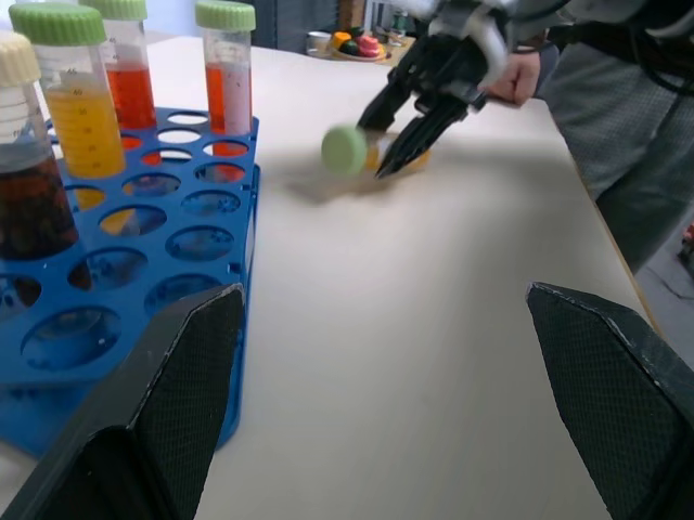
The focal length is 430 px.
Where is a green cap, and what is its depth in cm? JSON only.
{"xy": [49, 24], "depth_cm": 18.4}
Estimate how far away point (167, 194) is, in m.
0.230
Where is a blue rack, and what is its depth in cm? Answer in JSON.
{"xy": [167, 235], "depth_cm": 19.8}
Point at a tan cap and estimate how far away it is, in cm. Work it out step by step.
Position in the image: (17, 59)
Opposite edges: (20, 35), (20, 85)
Size in the image = 85 - 35 = 50 px
Actual size ≈ 1.7 cm
Depth = focal length * actual size / size in the image = 430 * 1.7 / 50 = 14.6 cm
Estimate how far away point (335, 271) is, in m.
0.259
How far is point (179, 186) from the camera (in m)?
0.240
